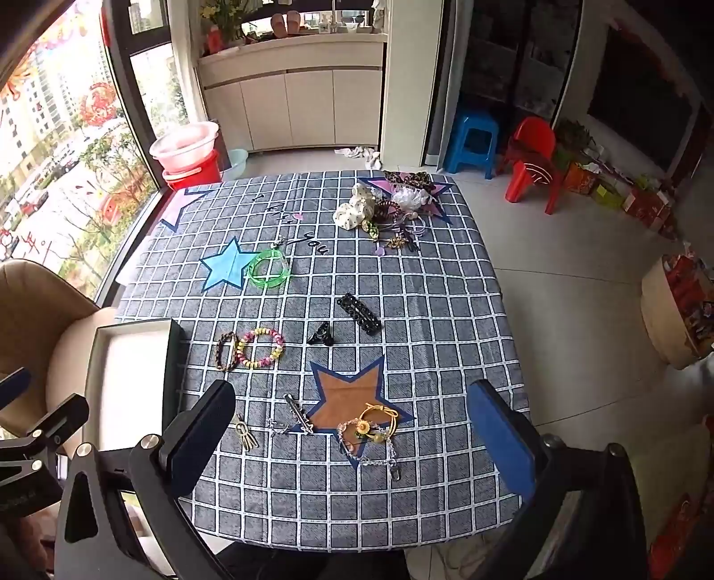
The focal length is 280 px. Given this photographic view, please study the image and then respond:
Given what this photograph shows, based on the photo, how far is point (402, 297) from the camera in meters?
0.452

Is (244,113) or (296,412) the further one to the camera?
(244,113)

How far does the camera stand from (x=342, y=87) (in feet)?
4.192

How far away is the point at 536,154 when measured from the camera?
127.1 centimetres

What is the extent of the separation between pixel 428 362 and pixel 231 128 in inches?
75.70

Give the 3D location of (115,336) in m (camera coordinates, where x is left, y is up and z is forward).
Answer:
(0.471, -0.065, 0.398)

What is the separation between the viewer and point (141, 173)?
1.106 m

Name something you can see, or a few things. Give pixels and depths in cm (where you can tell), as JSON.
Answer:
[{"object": "green bangle", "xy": [268, 267]}, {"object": "grey checked tablecloth", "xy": [424, 312], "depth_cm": 43.7}, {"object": "gold charm", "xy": [246, 432], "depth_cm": 33.4}, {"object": "blue stool", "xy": [473, 141], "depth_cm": 143.3}, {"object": "black hair clip", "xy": [359, 313], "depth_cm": 43.1}, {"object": "silver pin", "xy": [298, 414], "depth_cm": 35.1}]

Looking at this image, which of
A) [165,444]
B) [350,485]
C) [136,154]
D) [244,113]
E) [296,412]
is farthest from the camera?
[244,113]

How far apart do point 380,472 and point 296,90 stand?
1.853 metres

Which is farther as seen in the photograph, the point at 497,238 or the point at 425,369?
the point at 497,238

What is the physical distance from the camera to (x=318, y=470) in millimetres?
314

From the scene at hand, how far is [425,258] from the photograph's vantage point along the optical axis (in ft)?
1.635

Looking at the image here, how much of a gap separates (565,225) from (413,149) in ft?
3.904

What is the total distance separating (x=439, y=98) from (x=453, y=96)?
0.286 feet

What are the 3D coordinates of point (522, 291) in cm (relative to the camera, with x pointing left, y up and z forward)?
(-83.3, 6.2, 113.5)

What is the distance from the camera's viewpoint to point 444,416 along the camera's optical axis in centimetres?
34.9

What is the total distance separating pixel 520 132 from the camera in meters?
1.274
